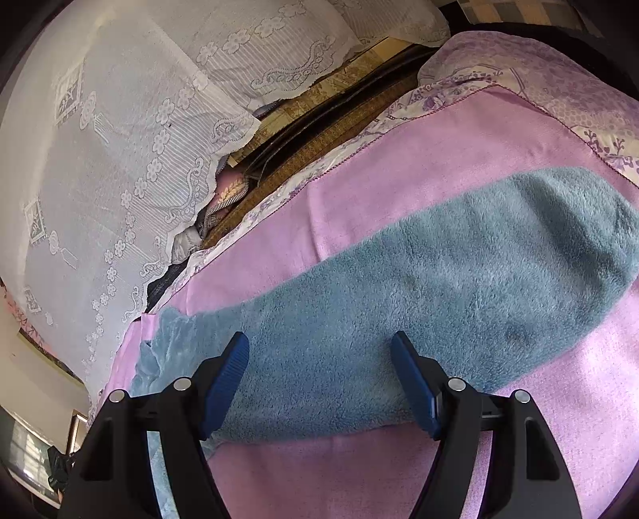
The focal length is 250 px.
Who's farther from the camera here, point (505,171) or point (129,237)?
point (129,237)
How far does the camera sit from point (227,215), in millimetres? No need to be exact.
500 millimetres
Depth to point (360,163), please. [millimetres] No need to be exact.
211 millimetres
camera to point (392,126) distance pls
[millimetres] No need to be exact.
227 millimetres
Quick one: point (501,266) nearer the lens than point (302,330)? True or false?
true
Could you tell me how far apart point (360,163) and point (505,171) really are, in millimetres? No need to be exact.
131 millimetres
